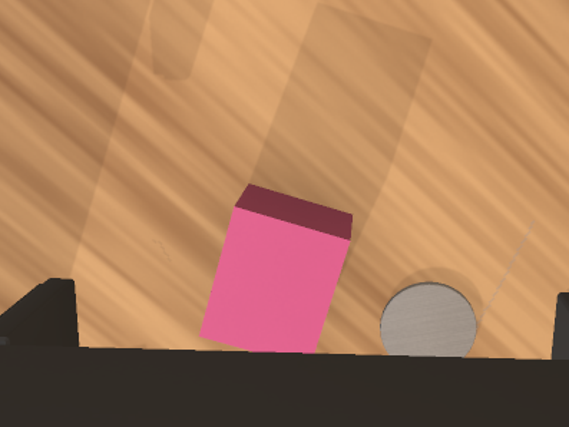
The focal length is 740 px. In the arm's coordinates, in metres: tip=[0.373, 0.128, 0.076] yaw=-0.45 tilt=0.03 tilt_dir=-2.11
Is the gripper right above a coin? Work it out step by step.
Coin: pixel (429, 321)
Where the gripper would land: (318, 308)
Offset right in the picture ≈ 0.027 m
Offset up in the picture ≈ -0.010 m
Picture right, in the arm's axes = (cos(yaw), sin(yaw)) = (cos(-0.45), sin(-0.45)) = (0.900, -0.435)
Picture up, in the arm's axes = (-sin(yaw), cos(yaw)) = (0.435, 0.900)
Move = offset right × picture right + offset up × picture up = 0.027 × (0.900, -0.435) + (-0.010) × (0.435, 0.900) = (0.020, -0.021) m
Goal = tip + move = (0.373, 0.128) + (0.020, -0.021) = (0.393, 0.107) m
Distance to move = √(0.020² + (-0.021)²) = 0.029 m
Lined up (within 0.02 m)? 0.029 ≥ 0.02, so no
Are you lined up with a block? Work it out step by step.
Block: pixel (277, 272)
Where the gripper would land: (318, 308)
Offset right in the picture ≈ -0.010 m
Offset up in the picture ≈ 0.009 m
Picture right, in the arm's axes = (cos(yaw), sin(yaw)) = (cos(-0.45), sin(-0.45)) = (0.900, -0.435)
Picture up, in the arm's axes = (-sin(yaw), cos(yaw)) = (0.435, 0.900)
Move = offset right × picture right + offset up × picture up = -0.010 × (0.900, -0.435) + 0.009 × (0.435, 0.900) = (-0.005, 0.012) m
Goal = tip + move = (0.373, 0.128) + (-0.005, 0.012) = (0.368, 0.140) m
Distance to move = √((-0.005)² + 0.012²) = 0.013 m
Lined up (within 0.02 m)? 0.013 < 0.02, so yes
